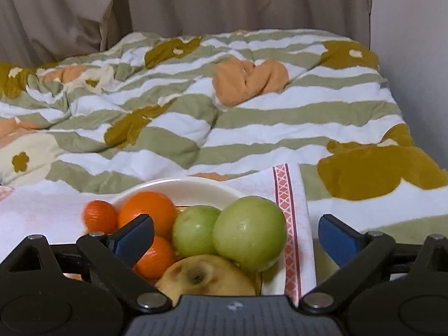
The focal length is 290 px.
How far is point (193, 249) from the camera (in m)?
0.217
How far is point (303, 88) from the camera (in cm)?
74.5
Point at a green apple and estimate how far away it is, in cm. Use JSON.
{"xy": [250, 229], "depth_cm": 19.1}
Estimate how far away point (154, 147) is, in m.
0.595
